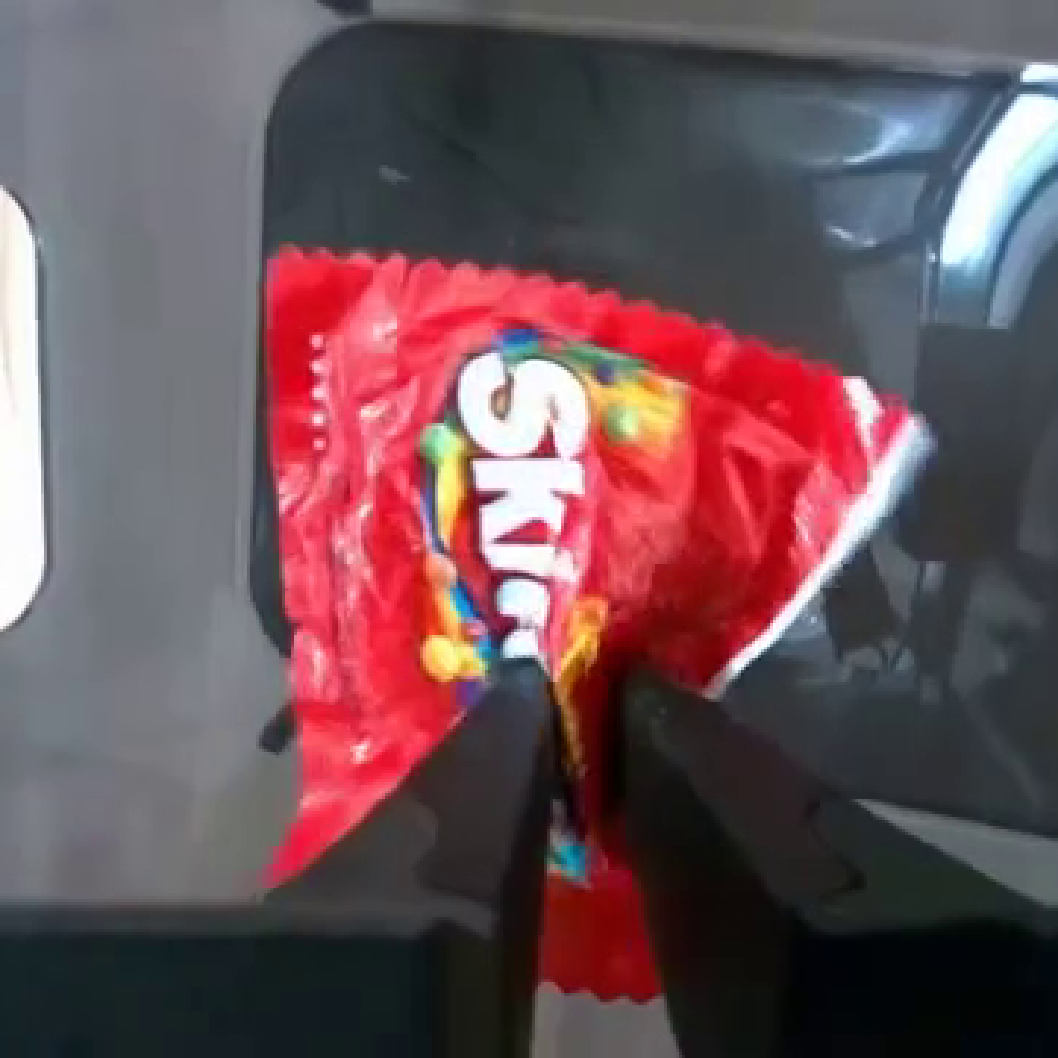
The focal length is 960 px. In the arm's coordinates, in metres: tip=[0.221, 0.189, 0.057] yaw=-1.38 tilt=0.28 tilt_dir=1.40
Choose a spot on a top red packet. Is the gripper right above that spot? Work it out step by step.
Top red packet: pixel (586, 483)
Spot straight below the gripper: (587, 703)
Offset right in the image ≈ 0.000 m
Offset up in the image ≈ 0.027 m
Image right, in the arm's axes = (cos(yaw), sin(yaw)) = (cos(-1.38), sin(-1.38)) = (0.190, -0.982)
Image up, in the arm's axes = (-sin(yaw), cos(yaw)) = (0.982, 0.190)
Move = offset right × image right + offset up × image up = 0.000 × (0.190, -0.982) + 0.027 × (0.982, 0.190) = (0.027, 0.005) m
Goal = tip + move = (0.221, 0.189) + (0.027, 0.005) = (0.248, 0.194) m
Distance to move = √(0.027² + 0.005²) = 0.027 m
Lined up (within 0.02 m)? 0.027 ≥ 0.02, so no
